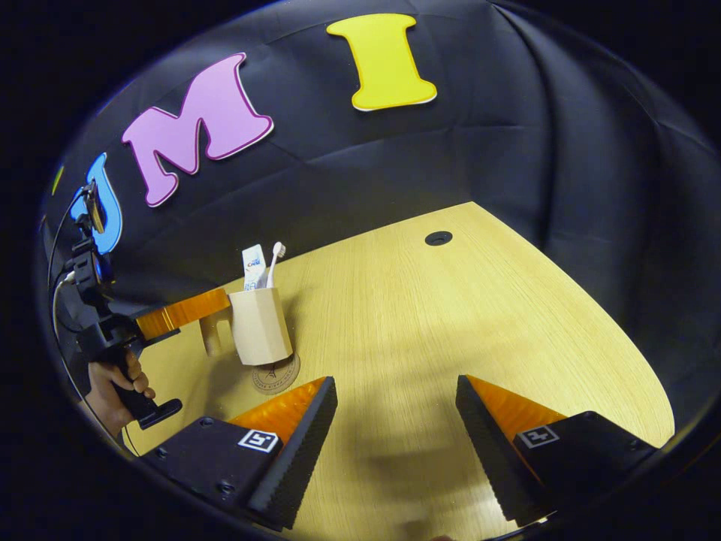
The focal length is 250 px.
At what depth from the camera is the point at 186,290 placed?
662 mm

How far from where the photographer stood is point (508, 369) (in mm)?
186

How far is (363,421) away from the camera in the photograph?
0.650 ft

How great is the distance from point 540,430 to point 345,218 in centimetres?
54.6

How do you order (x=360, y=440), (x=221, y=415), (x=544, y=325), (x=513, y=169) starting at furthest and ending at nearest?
(x=513, y=169), (x=221, y=415), (x=544, y=325), (x=360, y=440)

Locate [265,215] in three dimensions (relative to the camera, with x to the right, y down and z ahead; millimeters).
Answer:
(-221, -144, 517)

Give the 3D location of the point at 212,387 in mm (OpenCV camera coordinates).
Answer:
(-258, 218, 310)

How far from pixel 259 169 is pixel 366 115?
9.63 inches

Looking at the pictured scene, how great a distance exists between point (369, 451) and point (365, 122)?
558 millimetres

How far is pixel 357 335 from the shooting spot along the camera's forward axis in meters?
0.31

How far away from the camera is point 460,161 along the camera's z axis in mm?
450

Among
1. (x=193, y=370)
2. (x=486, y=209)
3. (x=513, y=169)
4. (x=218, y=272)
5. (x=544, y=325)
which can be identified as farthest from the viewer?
(x=218, y=272)

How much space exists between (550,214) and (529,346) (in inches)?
18.58

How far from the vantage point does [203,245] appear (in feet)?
1.79

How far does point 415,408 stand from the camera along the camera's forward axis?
0.630 ft

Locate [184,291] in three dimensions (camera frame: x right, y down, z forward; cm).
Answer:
(-60.2, 7.2, 66.2)

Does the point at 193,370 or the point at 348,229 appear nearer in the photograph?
the point at 193,370

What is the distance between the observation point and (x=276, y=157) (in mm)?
420

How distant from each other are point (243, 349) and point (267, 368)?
63 mm

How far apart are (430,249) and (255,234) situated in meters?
0.41

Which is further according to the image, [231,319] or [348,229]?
[348,229]

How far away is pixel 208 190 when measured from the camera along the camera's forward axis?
43.8 centimetres
